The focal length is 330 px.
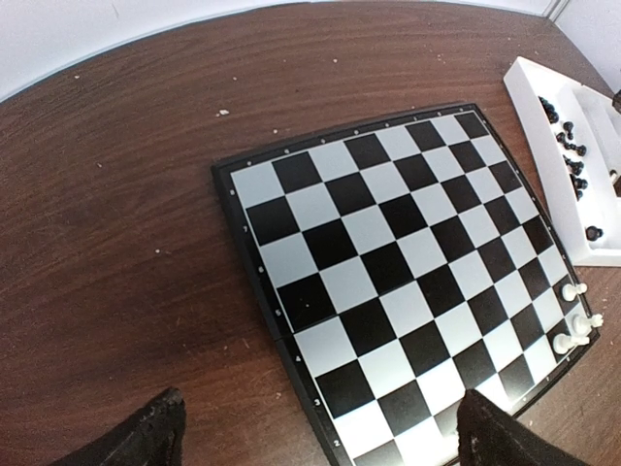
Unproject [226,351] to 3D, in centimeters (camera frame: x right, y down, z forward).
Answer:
(-6.5, 7.7, 21.4)

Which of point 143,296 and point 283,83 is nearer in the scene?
point 143,296

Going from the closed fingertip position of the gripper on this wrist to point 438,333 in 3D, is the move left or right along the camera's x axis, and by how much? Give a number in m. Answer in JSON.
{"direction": "right", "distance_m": 0.085}

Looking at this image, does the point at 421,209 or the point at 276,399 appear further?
the point at 421,209

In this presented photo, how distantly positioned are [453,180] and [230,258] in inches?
7.76

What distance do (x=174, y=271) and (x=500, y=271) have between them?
0.259 meters

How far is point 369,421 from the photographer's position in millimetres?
193

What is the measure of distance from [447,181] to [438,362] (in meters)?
0.150

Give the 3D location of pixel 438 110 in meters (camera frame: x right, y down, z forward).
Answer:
(0.119, -0.132, 0.293)

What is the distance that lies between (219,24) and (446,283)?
1.266ft

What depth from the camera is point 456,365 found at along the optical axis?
0.694 ft

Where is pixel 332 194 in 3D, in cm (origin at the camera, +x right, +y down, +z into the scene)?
(1.0, -3.6, 24.6)

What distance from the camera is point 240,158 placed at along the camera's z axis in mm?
247

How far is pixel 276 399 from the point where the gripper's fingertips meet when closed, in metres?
0.131

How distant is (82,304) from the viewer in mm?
209

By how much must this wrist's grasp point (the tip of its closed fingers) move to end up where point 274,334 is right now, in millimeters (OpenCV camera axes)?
(-31, 8, 114)

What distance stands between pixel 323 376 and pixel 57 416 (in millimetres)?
217

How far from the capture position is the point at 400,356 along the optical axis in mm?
210

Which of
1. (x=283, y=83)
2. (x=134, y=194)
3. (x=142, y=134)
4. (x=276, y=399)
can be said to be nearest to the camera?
(x=276, y=399)

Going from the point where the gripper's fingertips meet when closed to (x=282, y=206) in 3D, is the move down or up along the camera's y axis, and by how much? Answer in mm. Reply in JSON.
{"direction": "up", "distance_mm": 79}

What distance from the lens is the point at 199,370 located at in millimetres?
207

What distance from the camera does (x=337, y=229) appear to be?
0.237 m

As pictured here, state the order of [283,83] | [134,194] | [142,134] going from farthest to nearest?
[283,83]
[142,134]
[134,194]

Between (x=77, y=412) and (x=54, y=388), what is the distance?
0.091ft

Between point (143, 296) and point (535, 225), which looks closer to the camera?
point (143, 296)

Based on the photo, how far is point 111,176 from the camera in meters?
0.248

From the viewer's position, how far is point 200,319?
0.719 ft
